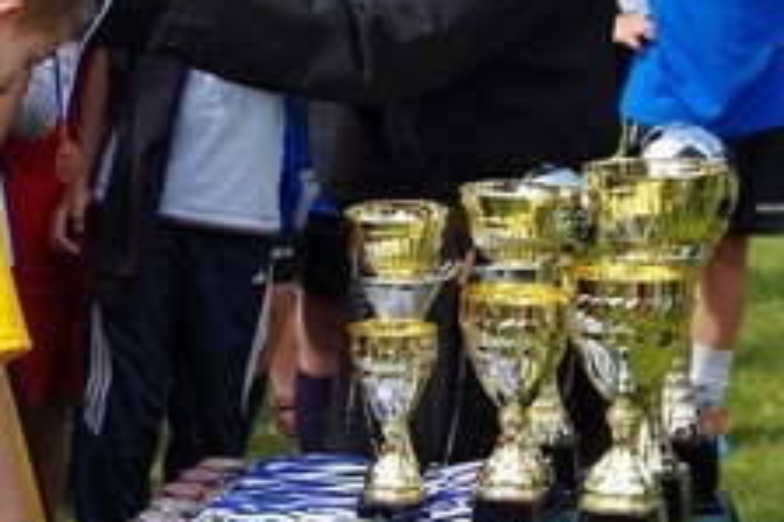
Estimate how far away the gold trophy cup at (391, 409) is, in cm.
317.6
